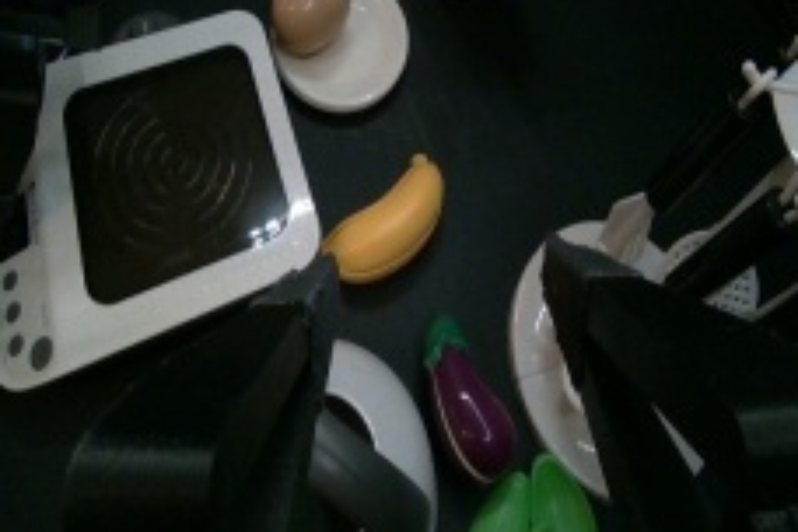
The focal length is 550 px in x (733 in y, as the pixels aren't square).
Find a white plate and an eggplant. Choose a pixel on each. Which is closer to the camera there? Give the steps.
White plate: pixel (369, 57), depth ≈ 43.3 cm
Eggplant: pixel (481, 435), depth ≈ 31.3 cm
Compare the depths: 31.3 < 43.3
Answer: eggplant
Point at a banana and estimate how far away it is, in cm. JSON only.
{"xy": [372, 243], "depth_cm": 36.1}
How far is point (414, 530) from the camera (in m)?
0.23
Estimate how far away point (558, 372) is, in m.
0.36
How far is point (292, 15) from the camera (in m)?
0.40
